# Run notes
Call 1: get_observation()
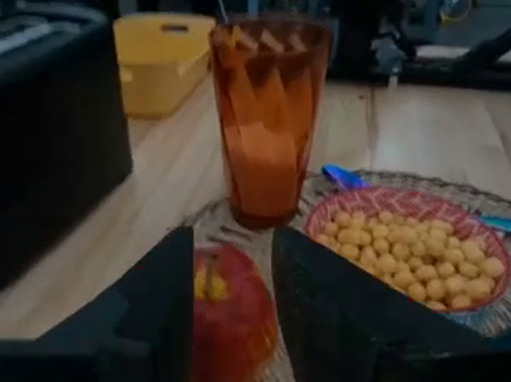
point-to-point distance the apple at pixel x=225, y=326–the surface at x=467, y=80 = 617 mm.
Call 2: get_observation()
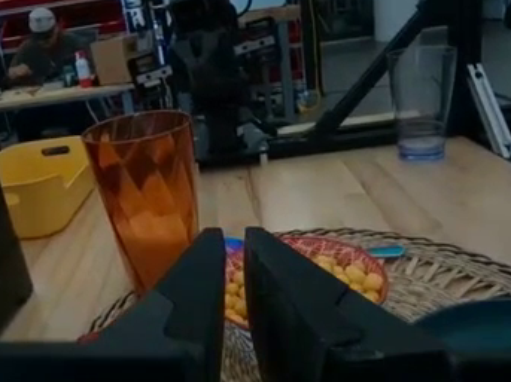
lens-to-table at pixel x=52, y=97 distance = 2846 mm.
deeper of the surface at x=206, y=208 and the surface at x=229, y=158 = The surface at x=229, y=158.
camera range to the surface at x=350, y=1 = 5242 mm.
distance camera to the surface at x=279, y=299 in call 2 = 79 mm.
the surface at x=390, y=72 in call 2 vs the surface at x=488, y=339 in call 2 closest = The surface at x=488, y=339 in call 2.
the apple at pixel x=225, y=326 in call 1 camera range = 221 mm.
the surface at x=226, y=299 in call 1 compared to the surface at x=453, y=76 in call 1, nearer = The surface at x=226, y=299 in call 1.
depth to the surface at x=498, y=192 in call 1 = 493 mm.
